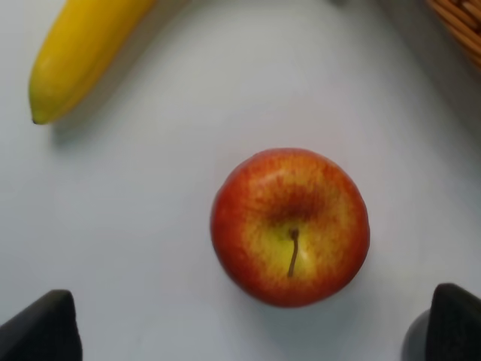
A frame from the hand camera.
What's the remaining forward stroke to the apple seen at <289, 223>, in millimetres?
roughly 90 mm
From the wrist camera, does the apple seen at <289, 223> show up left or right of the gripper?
right
